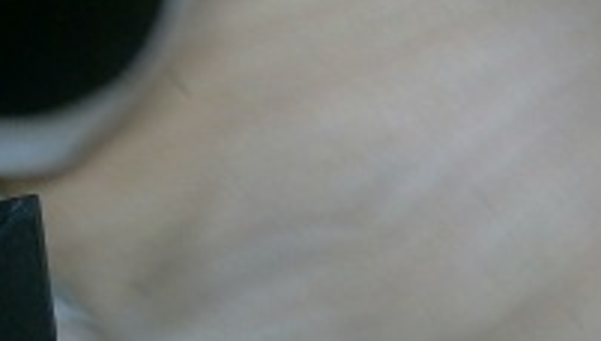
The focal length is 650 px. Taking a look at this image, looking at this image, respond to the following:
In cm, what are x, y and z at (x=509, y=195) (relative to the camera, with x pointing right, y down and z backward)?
(6.4, 0.8, -19.6)

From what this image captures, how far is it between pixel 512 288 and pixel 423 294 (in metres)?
0.026

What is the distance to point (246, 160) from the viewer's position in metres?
0.205

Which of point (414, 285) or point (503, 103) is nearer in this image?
point (414, 285)

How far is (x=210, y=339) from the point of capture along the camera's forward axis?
17.6 cm

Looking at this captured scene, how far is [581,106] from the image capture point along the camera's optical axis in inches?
8.36

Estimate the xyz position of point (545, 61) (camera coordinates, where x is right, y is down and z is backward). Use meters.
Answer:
(0.084, -0.037, -0.222)

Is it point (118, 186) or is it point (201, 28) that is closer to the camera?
point (118, 186)

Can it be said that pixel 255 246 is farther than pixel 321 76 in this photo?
No

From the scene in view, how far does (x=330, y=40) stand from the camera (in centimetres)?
22.9

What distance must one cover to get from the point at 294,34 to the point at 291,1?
0.015 m

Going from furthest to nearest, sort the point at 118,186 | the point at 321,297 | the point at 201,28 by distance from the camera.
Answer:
the point at 201,28, the point at 118,186, the point at 321,297

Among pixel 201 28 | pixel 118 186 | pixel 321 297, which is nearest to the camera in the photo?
pixel 321 297

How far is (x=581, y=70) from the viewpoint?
8.65 inches

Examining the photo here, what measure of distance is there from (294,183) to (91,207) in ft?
0.205

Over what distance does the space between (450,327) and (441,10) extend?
0.116m

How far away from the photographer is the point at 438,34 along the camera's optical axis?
0.229 meters

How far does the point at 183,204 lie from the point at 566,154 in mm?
120

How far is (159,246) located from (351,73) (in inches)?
3.39

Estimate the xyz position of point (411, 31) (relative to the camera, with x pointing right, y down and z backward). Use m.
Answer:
(0.039, -0.049, -0.230)

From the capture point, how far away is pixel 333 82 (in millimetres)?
220

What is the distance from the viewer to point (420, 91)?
21.7cm

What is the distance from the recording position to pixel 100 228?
0.194 m
